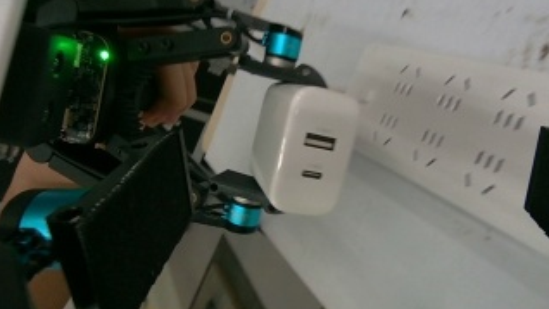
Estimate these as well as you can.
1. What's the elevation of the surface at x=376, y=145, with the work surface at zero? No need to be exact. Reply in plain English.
Measured up from the work surface, the surface at x=376, y=145 is at 28 mm.
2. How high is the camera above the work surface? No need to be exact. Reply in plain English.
The lens's height over the work surface is 229 mm.
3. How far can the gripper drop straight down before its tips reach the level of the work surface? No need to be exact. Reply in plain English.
The fingertips are 152 mm off the work surface.
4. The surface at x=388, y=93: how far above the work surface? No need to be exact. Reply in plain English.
The surface at x=388, y=93 is 29 mm above the work surface.
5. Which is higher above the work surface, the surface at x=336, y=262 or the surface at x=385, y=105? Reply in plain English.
The one that's higher is the surface at x=385, y=105.
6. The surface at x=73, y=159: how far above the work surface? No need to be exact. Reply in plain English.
The surface at x=73, y=159 is 209 mm above the work surface.
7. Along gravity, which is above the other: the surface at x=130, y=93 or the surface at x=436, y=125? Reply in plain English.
Of the surface at x=130, y=93 and the surface at x=436, y=125, the surface at x=130, y=93 is higher.
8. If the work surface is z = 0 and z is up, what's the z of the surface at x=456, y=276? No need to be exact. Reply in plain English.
Relative to the work surface, the height of the surface at x=456, y=276 is 0 mm.
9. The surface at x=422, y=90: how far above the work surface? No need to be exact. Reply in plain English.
The surface at x=422, y=90 is 29 mm above the work surface.
